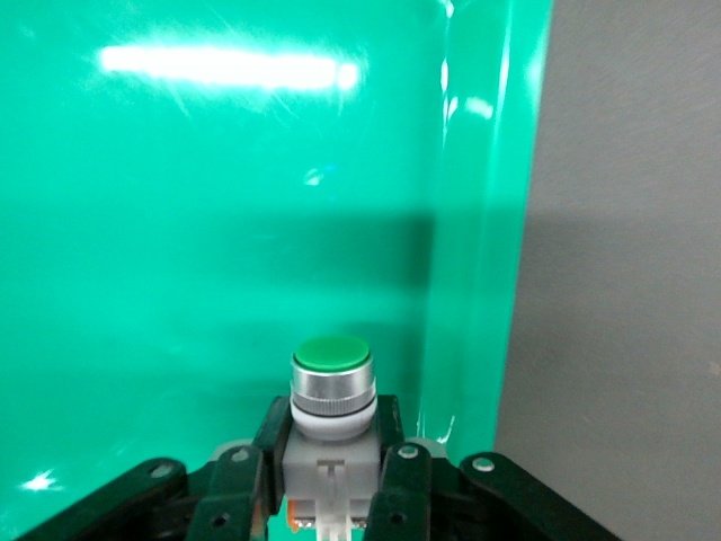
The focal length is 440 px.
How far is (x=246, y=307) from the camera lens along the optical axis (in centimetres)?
18.2

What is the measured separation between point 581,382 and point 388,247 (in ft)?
0.362

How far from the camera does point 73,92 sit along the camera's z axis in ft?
0.519

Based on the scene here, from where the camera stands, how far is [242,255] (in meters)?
0.177

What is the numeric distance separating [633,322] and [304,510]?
158 mm

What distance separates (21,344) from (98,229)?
6.2 centimetres

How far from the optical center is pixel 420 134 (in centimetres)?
16.7

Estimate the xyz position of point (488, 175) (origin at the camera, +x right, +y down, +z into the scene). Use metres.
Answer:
(0.041, -0.033, 0.144)

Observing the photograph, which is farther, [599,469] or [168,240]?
[599,469]

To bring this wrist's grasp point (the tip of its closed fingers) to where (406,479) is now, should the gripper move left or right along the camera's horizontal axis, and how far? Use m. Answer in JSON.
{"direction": "right", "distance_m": 0.021}

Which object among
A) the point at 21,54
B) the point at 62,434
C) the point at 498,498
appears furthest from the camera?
the point at 62,434

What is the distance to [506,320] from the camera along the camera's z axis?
0.509 feet

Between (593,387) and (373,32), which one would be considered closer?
(373,32)

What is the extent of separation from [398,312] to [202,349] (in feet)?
0.280

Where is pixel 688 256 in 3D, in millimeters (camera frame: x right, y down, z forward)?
(139, -8, 185)

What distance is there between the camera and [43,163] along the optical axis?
16.4cm

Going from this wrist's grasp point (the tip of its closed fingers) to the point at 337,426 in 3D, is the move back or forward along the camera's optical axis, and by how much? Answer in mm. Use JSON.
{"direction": "back", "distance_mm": 32}

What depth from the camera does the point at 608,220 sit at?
17.9 centimetres

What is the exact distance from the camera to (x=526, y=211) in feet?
0.580

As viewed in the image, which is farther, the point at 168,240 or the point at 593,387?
the point at 593,387

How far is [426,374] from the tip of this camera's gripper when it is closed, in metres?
0.049

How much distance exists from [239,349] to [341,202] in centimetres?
7.7

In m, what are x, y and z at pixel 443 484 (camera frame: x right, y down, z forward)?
(0.020, 0.054, 0.111)

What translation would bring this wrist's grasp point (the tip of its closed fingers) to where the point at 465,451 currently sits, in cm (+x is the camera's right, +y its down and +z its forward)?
(5.0, 0.7, 0.6)

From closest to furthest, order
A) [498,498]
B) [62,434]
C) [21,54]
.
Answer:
[498,498]
[21,54]
[62,434]

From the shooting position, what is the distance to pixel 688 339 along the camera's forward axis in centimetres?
19.5

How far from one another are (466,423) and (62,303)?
0.170 m
